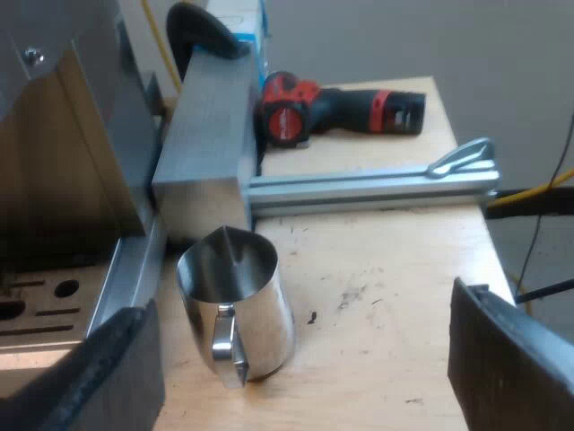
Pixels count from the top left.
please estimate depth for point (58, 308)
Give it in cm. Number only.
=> 41.3
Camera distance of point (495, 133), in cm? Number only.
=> 142.5
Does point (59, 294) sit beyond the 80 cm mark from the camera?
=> no
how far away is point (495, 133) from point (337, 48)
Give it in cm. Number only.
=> 48.0
